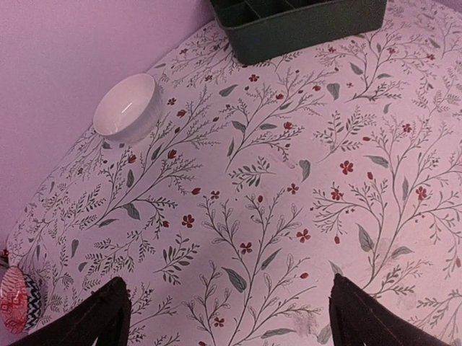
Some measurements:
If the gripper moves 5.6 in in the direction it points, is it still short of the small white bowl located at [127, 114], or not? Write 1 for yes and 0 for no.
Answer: 1
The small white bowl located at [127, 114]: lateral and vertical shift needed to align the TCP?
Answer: Roughly 6.7 in to the left and 0.2 in up.
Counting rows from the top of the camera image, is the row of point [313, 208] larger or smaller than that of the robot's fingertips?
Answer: The row number is smaller for point [313, 208].
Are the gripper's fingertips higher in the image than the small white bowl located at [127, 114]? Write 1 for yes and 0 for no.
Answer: 0.
